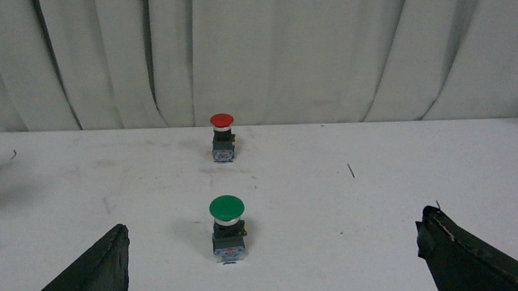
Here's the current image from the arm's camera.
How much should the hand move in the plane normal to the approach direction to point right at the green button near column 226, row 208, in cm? left 1.5 cm, then down 18.6 cm
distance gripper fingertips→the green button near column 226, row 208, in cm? 29.6 cm
